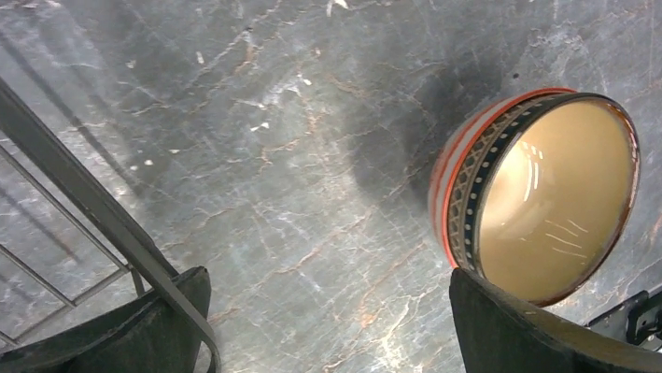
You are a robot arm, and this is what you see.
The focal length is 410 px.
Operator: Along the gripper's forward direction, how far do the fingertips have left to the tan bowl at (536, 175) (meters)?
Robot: 0.098m
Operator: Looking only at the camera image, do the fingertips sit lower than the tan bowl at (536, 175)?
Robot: Yes
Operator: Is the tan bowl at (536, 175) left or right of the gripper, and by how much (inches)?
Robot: Right by 4.9in
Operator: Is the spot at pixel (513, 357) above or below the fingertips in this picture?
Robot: Below
